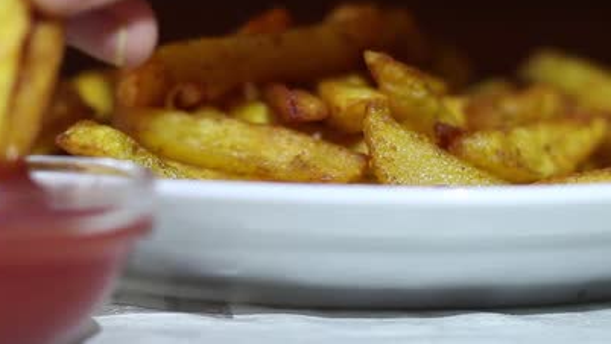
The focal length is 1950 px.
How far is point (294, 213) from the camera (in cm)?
37.9
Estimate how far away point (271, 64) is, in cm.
46.6
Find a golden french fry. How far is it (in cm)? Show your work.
Pixel: (266, 55)
Endpoints: (117, 89), (415, 28)
Apparent size = sqrt((415 - 117)^2 + (89 - 28)^2) = 304 px
Physical size ≈ 7.3 cm
Distance = focal length * physical size / apparent size = 1950 * 7.3 / 304 = 46.8 cm
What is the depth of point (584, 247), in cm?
39.4
